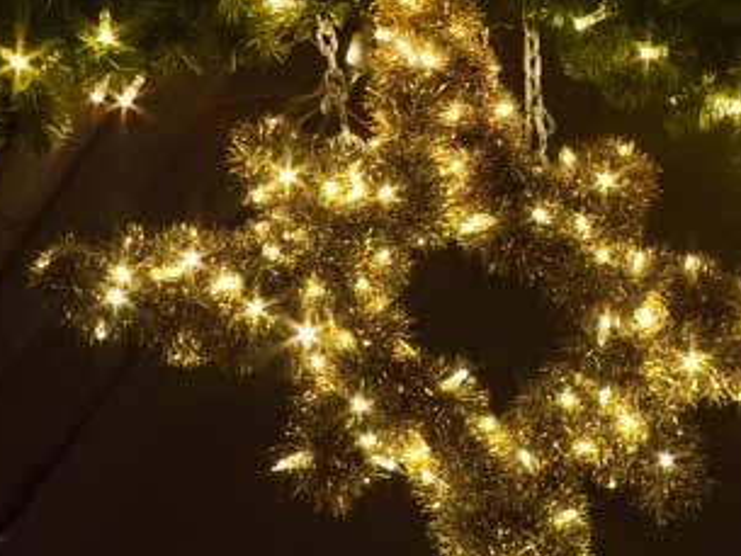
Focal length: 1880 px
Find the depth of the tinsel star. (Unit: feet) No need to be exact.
roughly 6 feet
